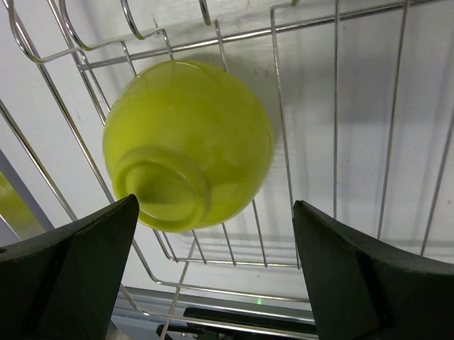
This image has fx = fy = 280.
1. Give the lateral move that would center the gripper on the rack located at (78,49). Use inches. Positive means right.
-3.8
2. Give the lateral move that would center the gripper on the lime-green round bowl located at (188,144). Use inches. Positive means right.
-0.5
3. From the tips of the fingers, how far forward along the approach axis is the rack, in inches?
4.0
